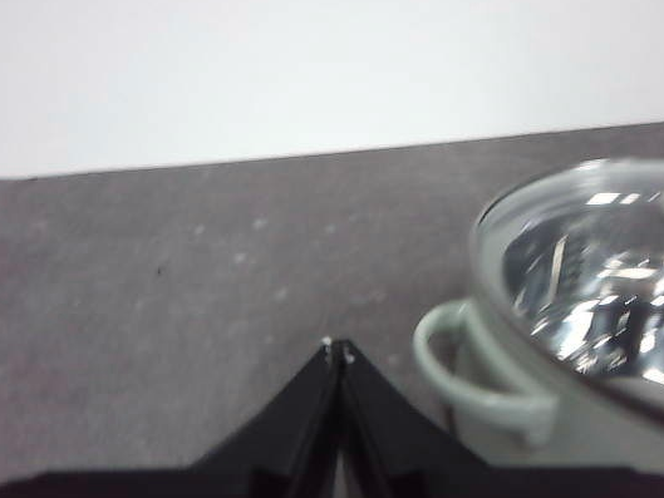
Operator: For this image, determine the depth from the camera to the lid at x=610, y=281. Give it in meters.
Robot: 0.367 meters
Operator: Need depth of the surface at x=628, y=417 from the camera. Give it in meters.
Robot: 0.198 meters
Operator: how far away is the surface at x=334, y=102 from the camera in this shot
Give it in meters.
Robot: 0.774 meters
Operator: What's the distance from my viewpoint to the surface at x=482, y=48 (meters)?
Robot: 0.759 meters
